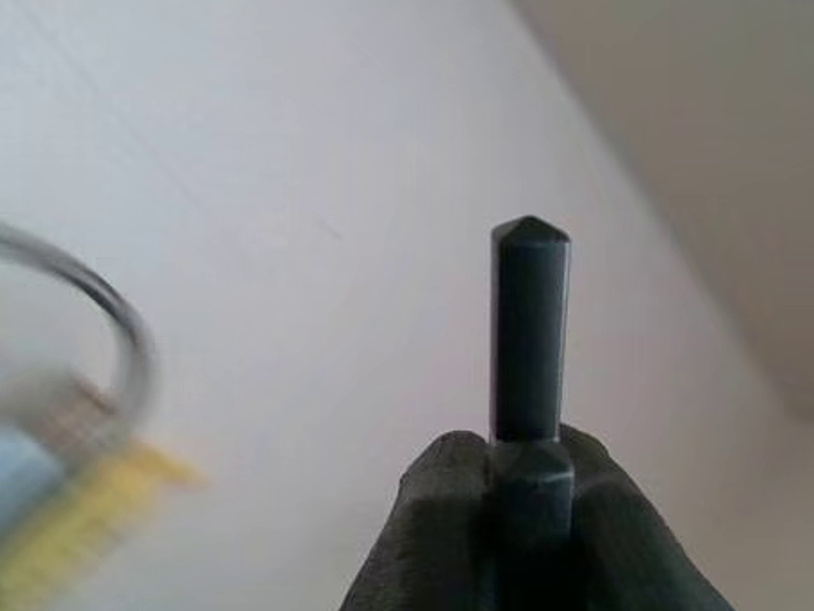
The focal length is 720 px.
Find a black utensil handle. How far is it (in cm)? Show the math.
Location: (529, 327)
Edge pixels: (531, 217), (531, 440)
Span in the image = 440 − 217 = 223 px
Real span ≈ 2.4 cm
Depth = focal length × real span ÷ span in the image = 720 × 2.4 ÷ 223 = 7.7 cm
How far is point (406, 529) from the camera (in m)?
0.073
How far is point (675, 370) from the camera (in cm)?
84.8
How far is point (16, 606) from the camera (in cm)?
55.5
